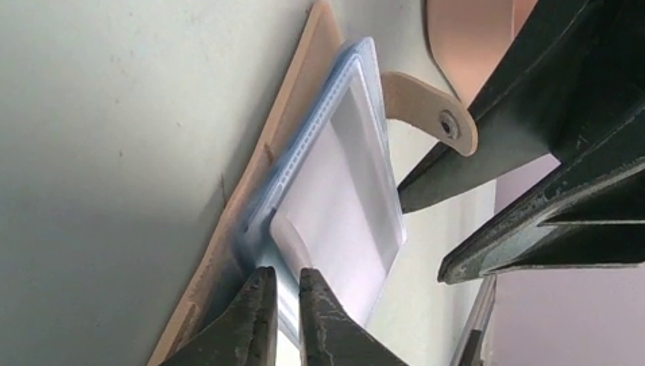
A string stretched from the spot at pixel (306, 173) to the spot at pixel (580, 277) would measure 74 centimeters.
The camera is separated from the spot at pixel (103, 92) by 10 centimeters.
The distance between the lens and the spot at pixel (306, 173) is 15 centimeters.
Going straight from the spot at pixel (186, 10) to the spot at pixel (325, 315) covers 7 centimeters.
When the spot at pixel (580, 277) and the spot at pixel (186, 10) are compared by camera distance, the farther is the spot at pixel (580, 277).
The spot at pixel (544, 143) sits 24 centimeters from the camera.
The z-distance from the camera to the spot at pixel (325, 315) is 11 centimeters.
